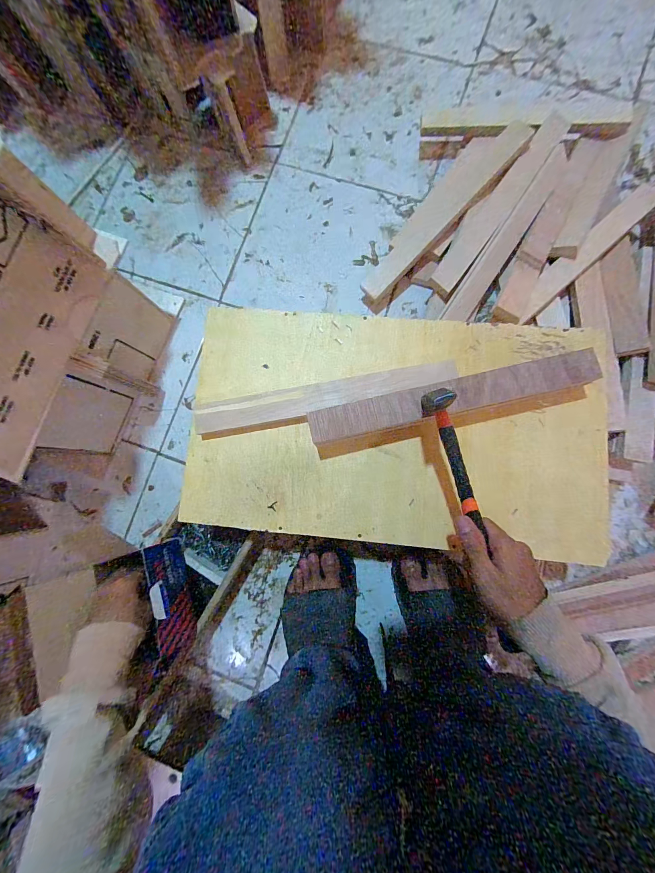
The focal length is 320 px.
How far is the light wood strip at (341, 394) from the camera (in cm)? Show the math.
Opposite edges: (194, 422), (457, 376)
Actual size ≈ 35.0 cm
Size in the image = √((457 - 194)² + (422 - 376)²) = 267 px
Distance = focal length · actual size / size in the image = 320 · 35.0 / 267 = 41.9 cm
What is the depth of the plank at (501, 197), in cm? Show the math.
Opposite edges: (561, 116), (433, 289)
Actual size ≈ 34.7 cm
Size in the image = √((561 - 433)² + (289 - 116)²) = 215 px
Distance = focal length · actual size / size in the image = 320 · 34.7 / 215 = 51.6 cm
